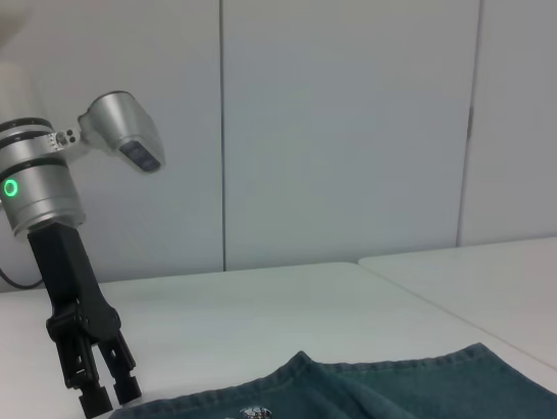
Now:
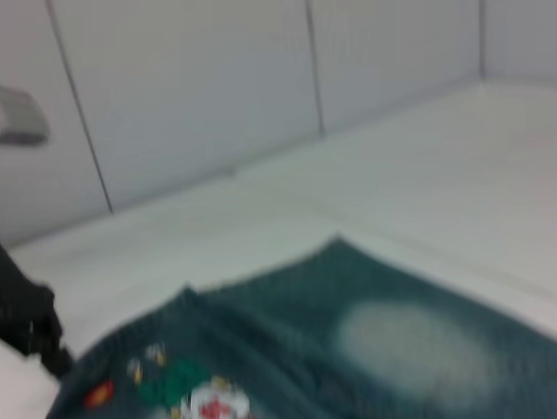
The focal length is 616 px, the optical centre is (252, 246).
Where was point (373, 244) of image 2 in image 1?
[522, 363]
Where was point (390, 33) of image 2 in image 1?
[553, 157]
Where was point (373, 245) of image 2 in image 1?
[522, 364]
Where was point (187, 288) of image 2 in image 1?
[300, 357]
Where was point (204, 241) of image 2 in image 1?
[319, 317]
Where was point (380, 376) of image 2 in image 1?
out of view
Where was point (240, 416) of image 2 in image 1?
out of view
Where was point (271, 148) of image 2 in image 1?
[402, 246]
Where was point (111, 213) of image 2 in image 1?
[224, 270]
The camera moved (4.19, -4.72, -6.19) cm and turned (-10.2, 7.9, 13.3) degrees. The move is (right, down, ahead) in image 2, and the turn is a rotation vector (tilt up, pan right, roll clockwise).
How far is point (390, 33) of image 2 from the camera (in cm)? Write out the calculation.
In image 1: (553, 157)
Lens distortion: small
With the camera's turn undone = (553, 157) rotated by (10.2, -7.9, -13.3) degrees = (426, -9)
Disparity in y = -9 - 33 = -42 px
Pixels from centre = -9 - 246 = -255 px
Depth = (focal length * move down - pixels from centre * move ahead) / disparity = (616 * (-4.72) - (-255) * (-6.19)) / (-42) = (-2907.52 - 1578.45) / (-42) = -4485.97 / (-42) = 106.8 cm
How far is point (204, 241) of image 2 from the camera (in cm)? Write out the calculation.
In image 1: (319, 317)
Lens distortion: small
With the camera's turn undone = (319, 317) rotated by (10.2, -7.9, -13.3) degrees = (236, 200)
Disparity in y = 200 - 241 = -41 px
Pixels from centre = 200 - 246 = -46 px
Depth = (focal length * move down - pixels from centre * move ahead) / disparity = (616 * (-4.72) - (-46) * (-6.19)) / (-41) = (-2907.52 - 284.74) / (-41) = -3192.26 / (-41) = 77.9 cm
